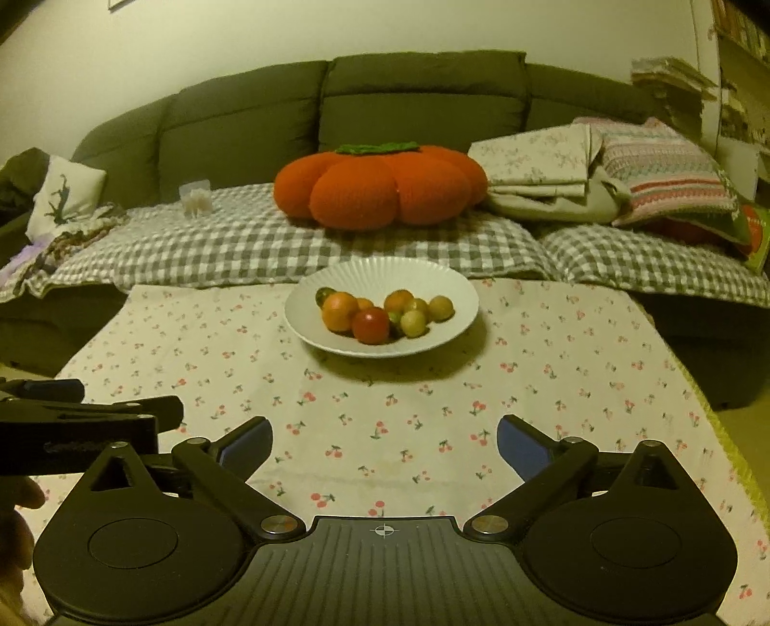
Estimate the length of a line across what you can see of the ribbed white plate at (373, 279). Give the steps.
True size: about 20.7 cm
Edge pixels: (284, 307), (478, 307)
Size in pixels = 478 - 284 = 194 px
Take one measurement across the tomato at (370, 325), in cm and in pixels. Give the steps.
True size: about 3.8 cm
Edge pixels: (352, 325), (390, 325)
Size in pixels = 390 - 352 = 38 px
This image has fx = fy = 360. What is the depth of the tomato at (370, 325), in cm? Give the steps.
Depth = focal length * true size / size in pixels = 360 * 3.8 / 38 = 36.0 cm
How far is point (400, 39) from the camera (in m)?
0.89
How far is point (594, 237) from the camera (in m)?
0.52
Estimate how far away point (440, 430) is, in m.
0.28
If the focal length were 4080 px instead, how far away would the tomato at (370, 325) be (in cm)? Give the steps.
Depth = focal length * true size / size in pixels = 4080 * 3.8 / 38 = 408.0 cm
